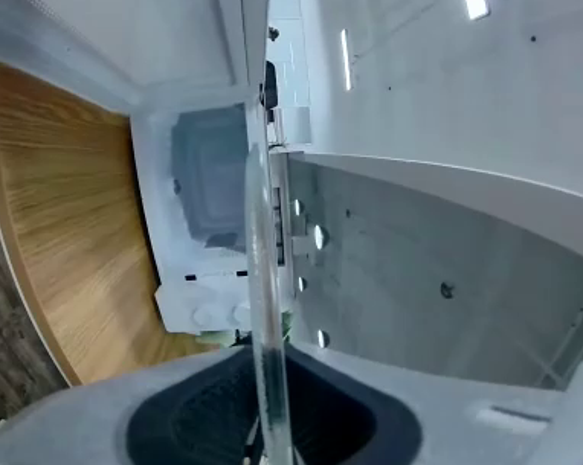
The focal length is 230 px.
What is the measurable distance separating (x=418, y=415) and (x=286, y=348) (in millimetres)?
59

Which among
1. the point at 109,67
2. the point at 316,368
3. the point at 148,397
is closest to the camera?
the point at 148,397

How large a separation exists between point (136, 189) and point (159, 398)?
25.4 centimetres

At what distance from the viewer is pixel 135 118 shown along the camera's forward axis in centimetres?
21.4

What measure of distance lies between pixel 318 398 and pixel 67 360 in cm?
19.5

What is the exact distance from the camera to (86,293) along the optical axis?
0.498 ft

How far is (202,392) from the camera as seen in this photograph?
0.215 feet

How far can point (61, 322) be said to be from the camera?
120 millimetres

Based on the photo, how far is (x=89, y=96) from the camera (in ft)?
0.466

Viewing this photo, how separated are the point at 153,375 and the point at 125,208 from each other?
0.704 feet

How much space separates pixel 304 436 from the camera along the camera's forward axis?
77mm

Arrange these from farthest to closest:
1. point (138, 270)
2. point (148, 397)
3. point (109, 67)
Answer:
point (138, 270) > point (109, 67) > point (148, 397)

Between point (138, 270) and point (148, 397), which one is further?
point (138, 270)

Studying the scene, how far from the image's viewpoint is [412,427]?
0.045 m

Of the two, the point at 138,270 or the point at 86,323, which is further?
the point at 138,270

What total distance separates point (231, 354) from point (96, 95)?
0.235m

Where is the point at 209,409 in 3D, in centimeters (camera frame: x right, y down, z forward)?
(-2.8, 6.4, 6.7)

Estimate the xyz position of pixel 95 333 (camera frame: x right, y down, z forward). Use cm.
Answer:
(-17.7, 9.3, 15.7)

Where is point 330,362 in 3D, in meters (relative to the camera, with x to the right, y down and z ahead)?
(0.016, 0.051, 0.084)

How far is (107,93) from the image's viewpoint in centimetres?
15.1

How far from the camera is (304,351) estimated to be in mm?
93

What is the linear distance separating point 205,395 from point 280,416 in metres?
0.039
